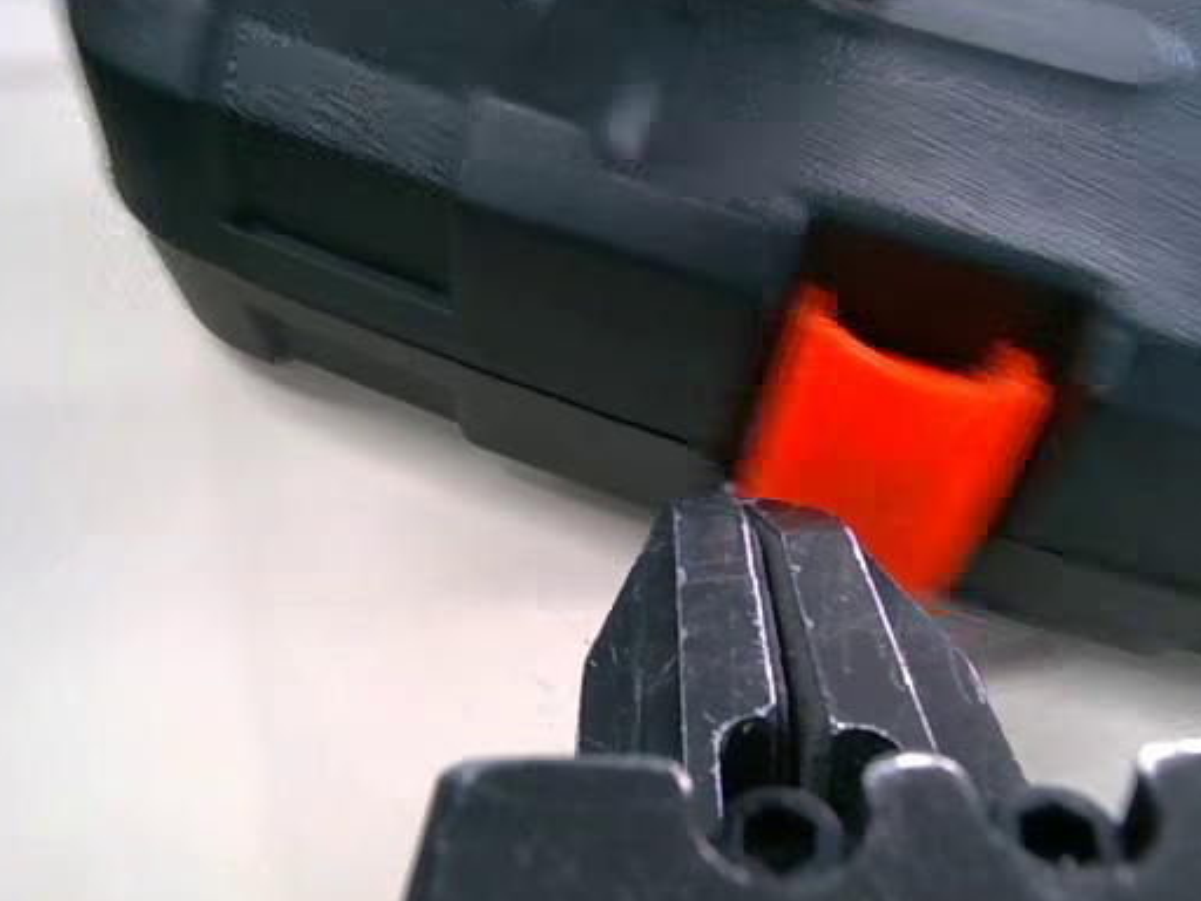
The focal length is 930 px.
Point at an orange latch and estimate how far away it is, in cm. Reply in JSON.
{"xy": [908, 449], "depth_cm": 10.2}
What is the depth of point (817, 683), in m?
0.064
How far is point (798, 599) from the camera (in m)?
0.072
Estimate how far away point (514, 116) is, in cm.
10.9
